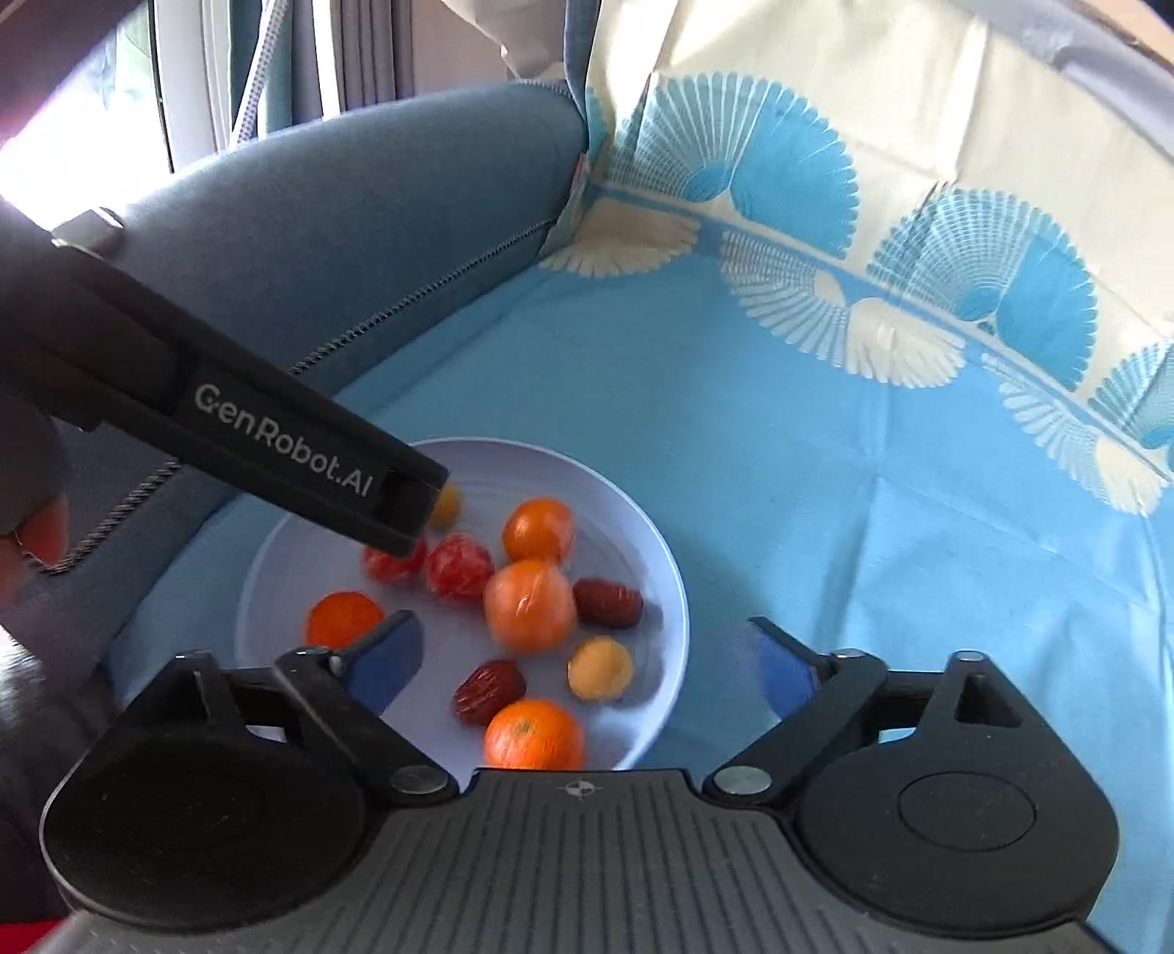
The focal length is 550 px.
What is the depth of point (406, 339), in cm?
38.9
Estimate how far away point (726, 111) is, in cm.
44.1
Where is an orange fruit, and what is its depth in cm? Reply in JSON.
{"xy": [532, 733], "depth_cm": 18.5}
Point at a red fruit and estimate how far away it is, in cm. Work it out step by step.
Pixel: (458, 568)
Edge pixels: (443, 598), (473, 537)
Size in pixels = sqrt((473 - 443)**2 + (598 - 537)**2) = 68 px
True size ~ 3.1 cm
Depth = focal length * true size / size in pixels = 550 * 3.1 / 68 = 25.1 cm
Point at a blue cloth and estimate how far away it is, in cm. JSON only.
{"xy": [825, 501], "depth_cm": 31.8}
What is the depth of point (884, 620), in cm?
26.1
